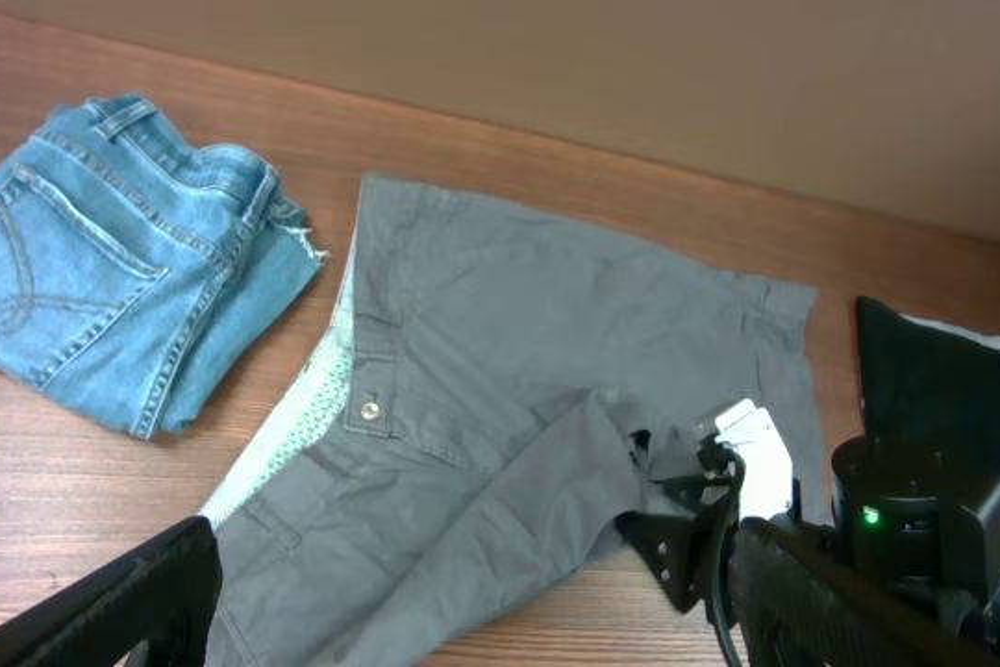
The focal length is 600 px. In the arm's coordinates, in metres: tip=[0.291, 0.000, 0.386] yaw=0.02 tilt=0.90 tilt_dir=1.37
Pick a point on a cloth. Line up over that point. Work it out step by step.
Cloth: pixel (115, 260)
Where the gripper would land: (334, 587)
Error right in the image ≈ -0.182 m
Error up in the image ≈ 0.216 m
Image right, in the arm's axes = (cos(yaw), sin(yaw)) = (cos(0.02), sin(0.02)) = (1.000, 0.020)
Image up, in the arm's axes = (-sin(yaw), cos(yaw)) = (-0.020, 1.000)
Move = error right × image right + error up × image up = -0.182 × (1.000, 0.020) + 0.216 × (-0.020, 1.000) = (-0.186, 0.212) m
Target = tip + move = (0.291, 0.000) + (-0.186, 0.212) = (0.105, 0.212) m
Length of the move = √((-0.186)² + 0.212²) = 0.282 m
Lined up before moving (within 0.02 m)? 0.282 ≥ 0.02, so no
